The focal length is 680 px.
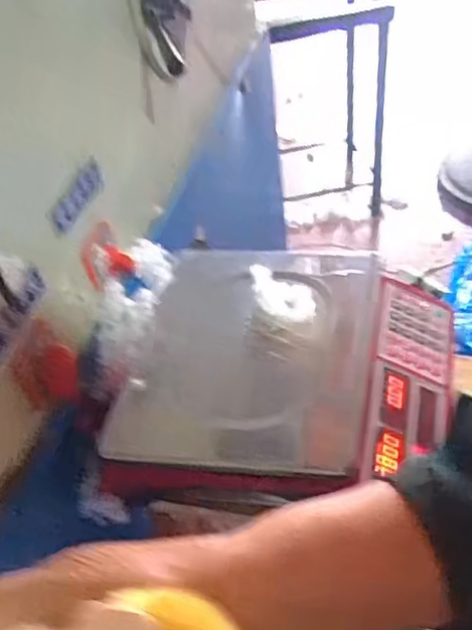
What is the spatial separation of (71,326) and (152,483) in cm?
16.1

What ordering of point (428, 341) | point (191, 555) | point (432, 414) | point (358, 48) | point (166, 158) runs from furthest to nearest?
point (358, 48) > point (166, 158) > point (428, 341) > point (432, 414) > point (191, 555)

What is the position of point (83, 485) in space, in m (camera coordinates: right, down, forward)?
(-0.140, 0.160, 0.623)

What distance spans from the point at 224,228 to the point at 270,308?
0.836 metres

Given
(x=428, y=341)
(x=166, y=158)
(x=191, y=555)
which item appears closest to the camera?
(x=191, y=555)

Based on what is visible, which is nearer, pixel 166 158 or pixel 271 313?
pixel 271 313

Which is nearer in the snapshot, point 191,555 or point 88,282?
point 191,555

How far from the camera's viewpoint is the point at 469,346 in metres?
1.131

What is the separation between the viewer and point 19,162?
0.590 meters

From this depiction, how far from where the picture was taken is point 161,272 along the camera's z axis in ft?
2.491

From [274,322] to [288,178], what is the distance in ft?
4.391

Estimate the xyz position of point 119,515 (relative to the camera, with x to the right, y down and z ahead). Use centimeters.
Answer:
(-11.0, 19.4, 63.8)

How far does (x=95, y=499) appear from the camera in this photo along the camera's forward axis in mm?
627

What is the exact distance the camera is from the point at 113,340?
2.219ft

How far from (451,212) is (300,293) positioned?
115.9cm

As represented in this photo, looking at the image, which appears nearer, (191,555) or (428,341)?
(191,555)

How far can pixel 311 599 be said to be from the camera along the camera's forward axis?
238mm

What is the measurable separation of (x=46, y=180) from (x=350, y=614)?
19.08 inches

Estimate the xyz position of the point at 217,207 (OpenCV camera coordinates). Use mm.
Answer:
(-30, -209, 1467)

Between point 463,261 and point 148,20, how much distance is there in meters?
0.839

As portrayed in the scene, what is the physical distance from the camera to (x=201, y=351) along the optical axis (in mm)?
759

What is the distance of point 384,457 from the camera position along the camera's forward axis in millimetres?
588

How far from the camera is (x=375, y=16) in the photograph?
1453 mm
